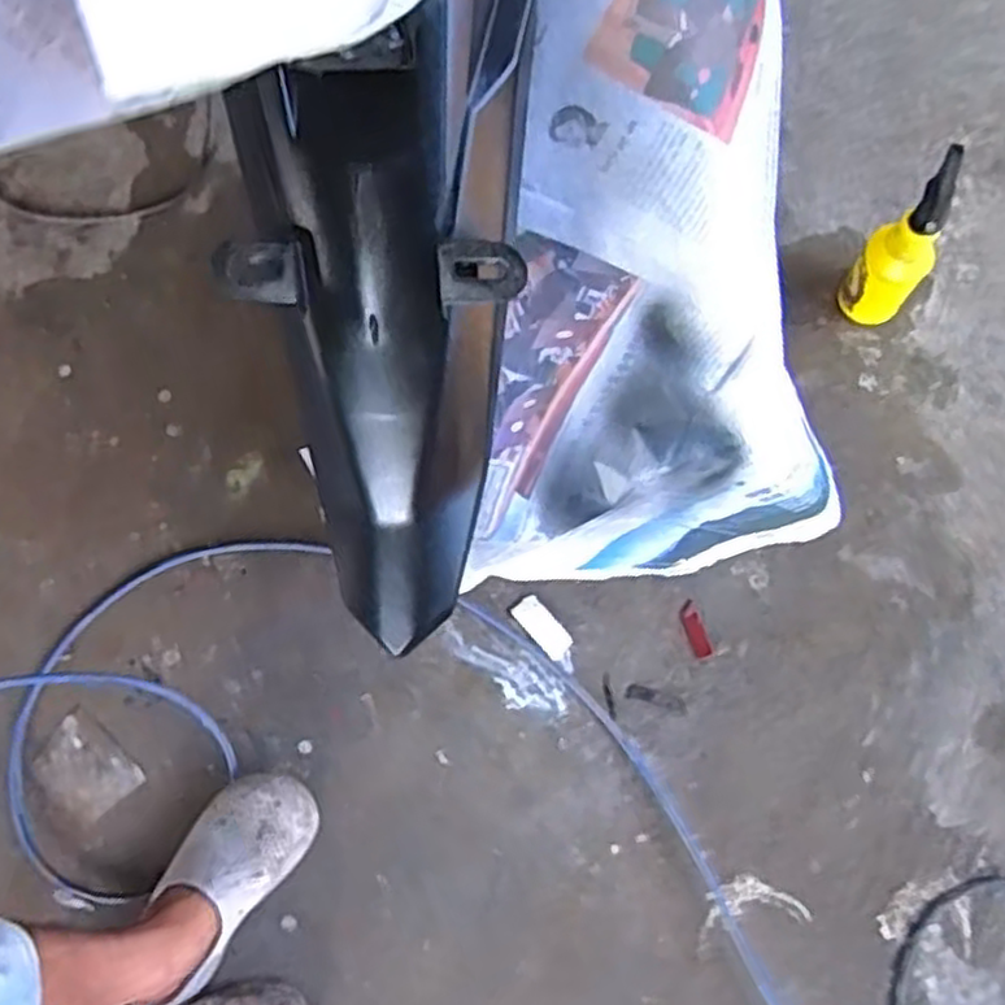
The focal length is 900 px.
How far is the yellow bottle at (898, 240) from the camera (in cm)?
103.1
